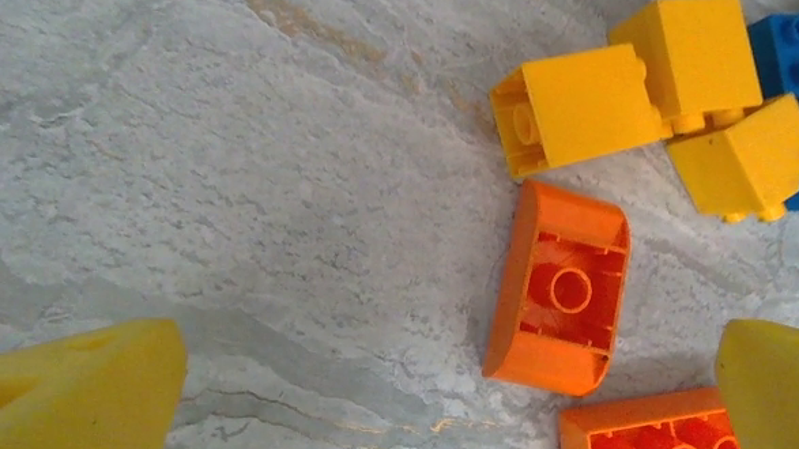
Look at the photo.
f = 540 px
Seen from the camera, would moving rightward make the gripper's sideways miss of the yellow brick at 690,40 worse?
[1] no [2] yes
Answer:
[1] no
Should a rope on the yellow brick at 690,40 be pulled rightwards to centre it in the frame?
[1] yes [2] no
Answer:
[2] no
